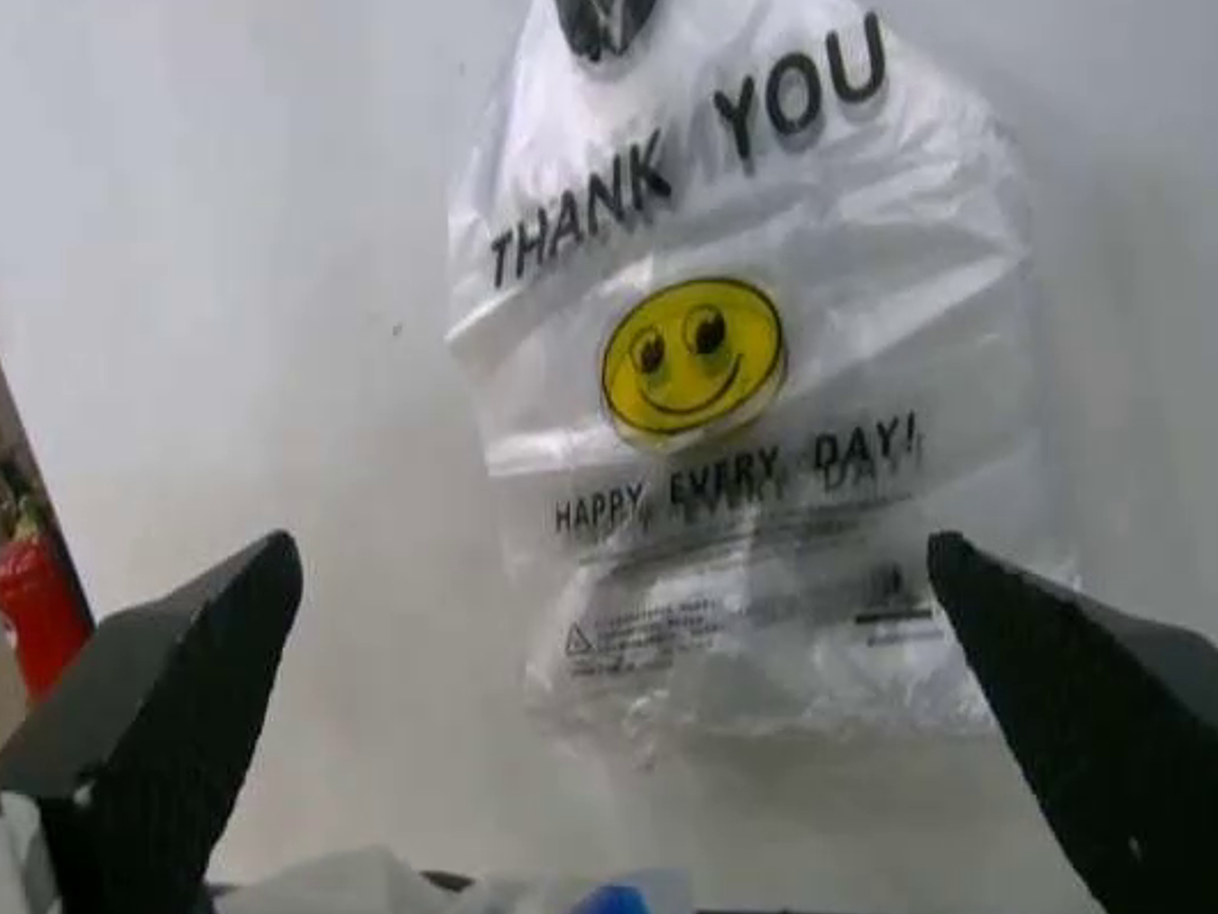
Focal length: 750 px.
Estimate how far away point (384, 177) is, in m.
0.543
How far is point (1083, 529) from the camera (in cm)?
39.9
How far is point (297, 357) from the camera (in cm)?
62.7
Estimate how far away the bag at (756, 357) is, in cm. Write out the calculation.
Physical size ≈ 32.3 cm
Edge pixels: (461, 362), (1033, 354)
Apparent size = √((1033 - 461)² + (362 - 354)²) = 572 px
Depth = focal length · physical size / apparent size = 750 · 32.3 / 572 = 42.4 cm
